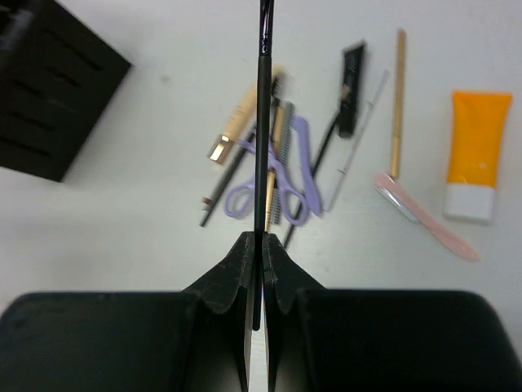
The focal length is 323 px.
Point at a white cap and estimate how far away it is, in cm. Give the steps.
Pixel: (469, 202)
Endpoints: (468, 220), (471, 184)
Size in pixels = sqrt((471 - 468)^2 + (220 - 184)^2) = 36 px
Actual size: about 2.9 cm
Distance = focal length * actual size / size in pixels = 323 * 2.9 / 36 = 26.0 cm
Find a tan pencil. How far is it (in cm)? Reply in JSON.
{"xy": [398, 98], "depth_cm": 29.0}
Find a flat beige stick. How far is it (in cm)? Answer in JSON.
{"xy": [240, 119], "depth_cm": 33.5}
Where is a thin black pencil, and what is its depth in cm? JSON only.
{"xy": [261, 123], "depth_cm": 13.8}
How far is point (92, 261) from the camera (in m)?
0.37
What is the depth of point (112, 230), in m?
0.36
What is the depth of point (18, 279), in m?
0.40
